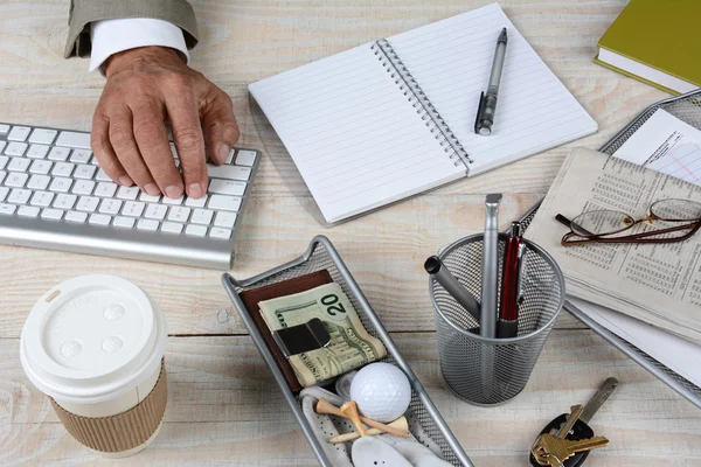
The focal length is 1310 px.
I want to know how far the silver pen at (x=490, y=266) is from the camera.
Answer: The depth is 88.5 cm.
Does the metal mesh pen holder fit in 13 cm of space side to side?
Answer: yes
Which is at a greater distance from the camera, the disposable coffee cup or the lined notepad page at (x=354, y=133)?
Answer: The lined notepad page is the farther one.
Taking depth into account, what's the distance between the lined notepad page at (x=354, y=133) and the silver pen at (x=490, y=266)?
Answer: Just about 28.4 cm.
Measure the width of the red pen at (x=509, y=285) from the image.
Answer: Something like 1.1 cm.
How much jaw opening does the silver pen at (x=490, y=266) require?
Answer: Roughly 1.0 cm.
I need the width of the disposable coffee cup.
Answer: Maybe 9.0 cm.
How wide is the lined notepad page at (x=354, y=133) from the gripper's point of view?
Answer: It's about 11.9 cm across.
